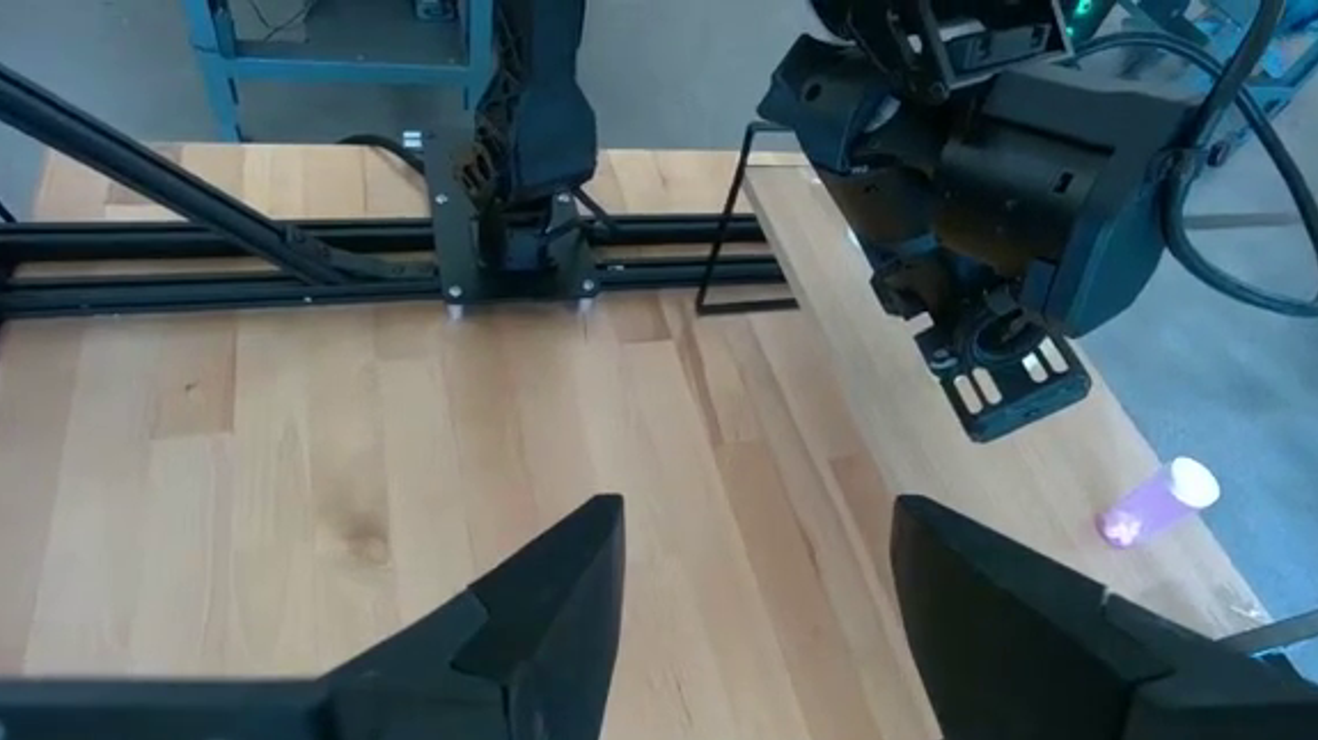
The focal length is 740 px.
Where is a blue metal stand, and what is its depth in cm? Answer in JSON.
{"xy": [234, 58], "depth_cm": 161.9}
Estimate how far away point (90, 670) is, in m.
0.395
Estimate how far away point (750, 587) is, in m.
0.515
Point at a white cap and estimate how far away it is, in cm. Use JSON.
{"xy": [1193, 482], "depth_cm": 38.0}
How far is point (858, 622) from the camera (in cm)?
51.8
